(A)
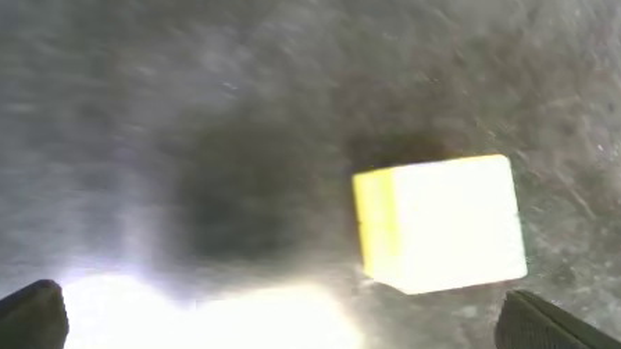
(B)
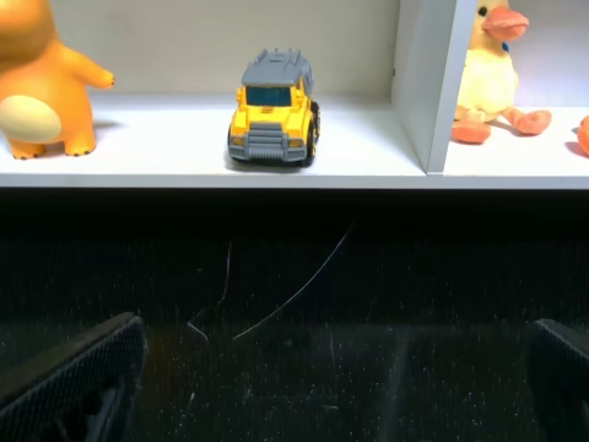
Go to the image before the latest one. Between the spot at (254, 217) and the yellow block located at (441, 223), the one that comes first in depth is the yellow block located at (441, 223).
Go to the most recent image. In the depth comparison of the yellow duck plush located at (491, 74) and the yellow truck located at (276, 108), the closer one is the yellow truck.
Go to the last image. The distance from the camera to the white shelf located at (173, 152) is 32.4 cm.
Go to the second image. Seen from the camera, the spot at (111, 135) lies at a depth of 36.1 cm.
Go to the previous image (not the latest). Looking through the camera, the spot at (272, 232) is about 22.1 cm away.
